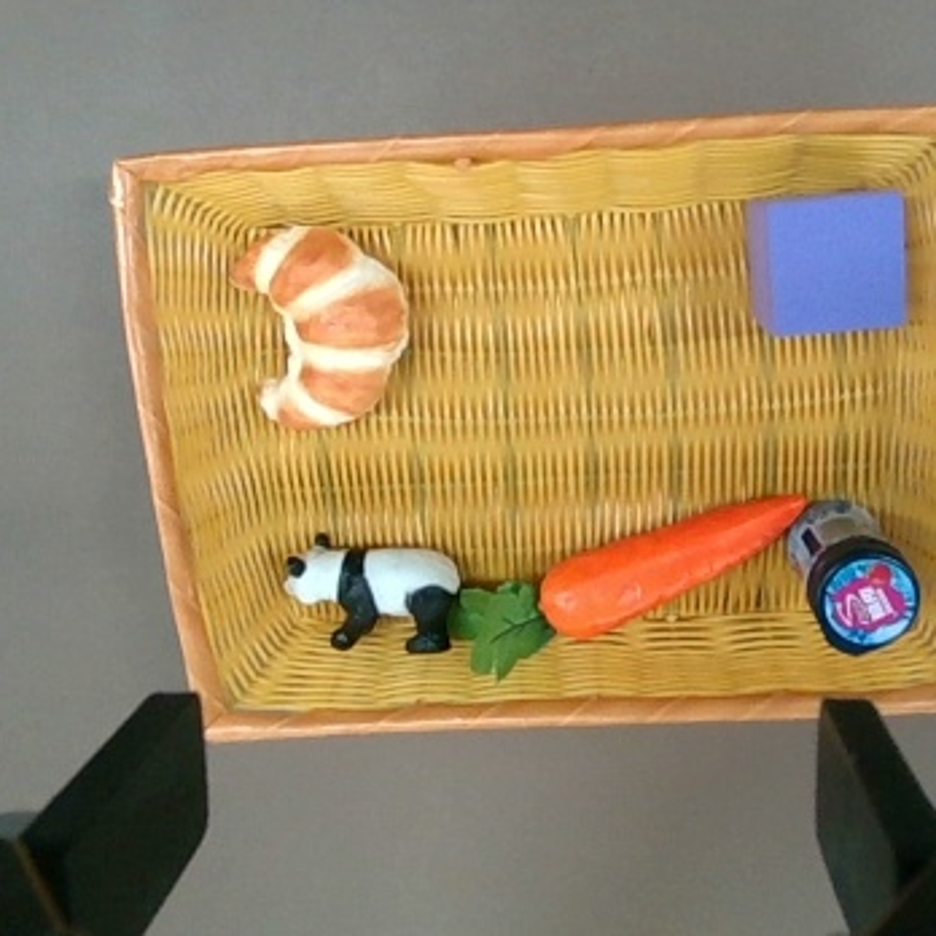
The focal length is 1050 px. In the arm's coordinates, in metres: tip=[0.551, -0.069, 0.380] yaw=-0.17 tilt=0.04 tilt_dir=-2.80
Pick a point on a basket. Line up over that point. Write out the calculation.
Basket: at (587, 394)
Where the gripper would land: (580, 409)
Error right in the image: about 0.004 m
Error up in the image: about 0.008 m
Image right, in the arm's axes = (cos(yaw), sin(yaw)) = (cos(-0.17), sin(-0.17)) = (0.986, -0.169)
Image up, in the arm's axes = (-sin(yaw), cos(yaw)) = (0.169, 0.986)
Move = error right * image right + error up * image up = 0.004 * (0.986, -0.169) + 0.008 * (0.169, 0.986) = (0.005, 0.007) m
Target = tip + move = (0.551, -0.069) + (0.005, 0.007) = (0.556, -0.062) m
Length of the move = sqrt(0.005^2 + 0.007^2) = 0.009 m
Lined up before the move (within 0.02 m)? 0.009 < 0.02, so yes
